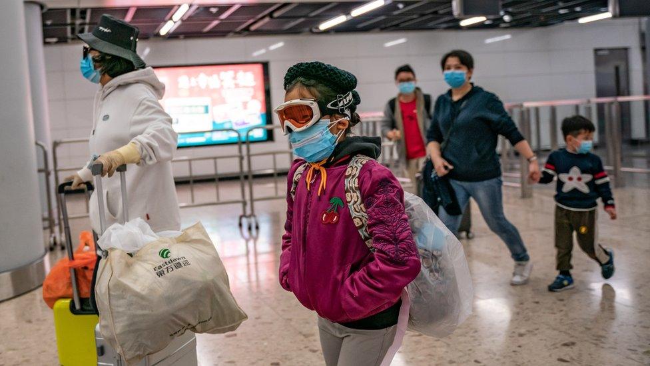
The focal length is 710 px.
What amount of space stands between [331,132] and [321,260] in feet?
1.29

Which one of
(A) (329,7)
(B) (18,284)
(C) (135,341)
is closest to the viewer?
(C) (135,341)

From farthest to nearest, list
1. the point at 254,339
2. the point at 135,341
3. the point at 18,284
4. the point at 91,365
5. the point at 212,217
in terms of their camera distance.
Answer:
the point at 212,217 > the point at 18,284 > the point at 254,339 > the point at 91,365 > the point at 135,341

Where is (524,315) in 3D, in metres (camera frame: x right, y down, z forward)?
(1.27, 0.85, 4.52)

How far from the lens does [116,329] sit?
94.5 inches

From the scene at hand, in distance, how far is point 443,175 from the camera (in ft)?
16.3

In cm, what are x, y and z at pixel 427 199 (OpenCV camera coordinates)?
(73, 12, 508)

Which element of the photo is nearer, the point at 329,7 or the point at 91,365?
the point at 91,365

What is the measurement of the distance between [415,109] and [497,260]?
1.86 meters

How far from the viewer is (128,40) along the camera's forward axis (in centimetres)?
342

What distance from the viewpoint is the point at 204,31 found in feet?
51.5

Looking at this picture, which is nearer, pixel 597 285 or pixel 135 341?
pixel 135 341

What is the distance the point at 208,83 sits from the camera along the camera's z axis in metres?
16.6

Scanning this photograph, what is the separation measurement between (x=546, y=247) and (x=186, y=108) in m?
11.4

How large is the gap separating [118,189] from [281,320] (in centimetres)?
184

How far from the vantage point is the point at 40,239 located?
619 centimetres

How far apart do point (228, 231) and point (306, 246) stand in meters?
6.85

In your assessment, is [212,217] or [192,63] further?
[192,63]

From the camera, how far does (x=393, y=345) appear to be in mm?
2125

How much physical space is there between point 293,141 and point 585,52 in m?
18.8

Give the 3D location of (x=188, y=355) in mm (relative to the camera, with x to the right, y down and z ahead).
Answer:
(-599, 752, 3094)

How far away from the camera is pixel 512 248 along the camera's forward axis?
5184mm

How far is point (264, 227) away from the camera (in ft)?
29.6
